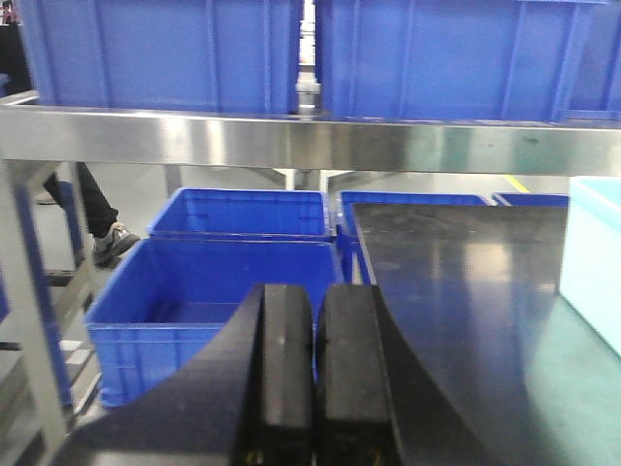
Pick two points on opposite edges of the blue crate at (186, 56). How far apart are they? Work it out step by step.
True size ≈ 32.4 cm
Edge pixels: (28, 56), (297, 56)
Size in pixels = 297 - 28 = 269 px
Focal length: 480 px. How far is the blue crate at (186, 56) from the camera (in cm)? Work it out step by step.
Depth = focal length × true size / size in pixels = 480 × 32.4 / 269 = 57.8 cm
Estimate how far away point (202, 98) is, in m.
0.610
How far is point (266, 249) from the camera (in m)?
0.990
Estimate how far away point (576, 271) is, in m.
0.386
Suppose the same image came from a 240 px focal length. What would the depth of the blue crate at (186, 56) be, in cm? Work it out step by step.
Depth = focal length × true size / size in pixels = 240 × 32.4 / 269 = 28.9 cm
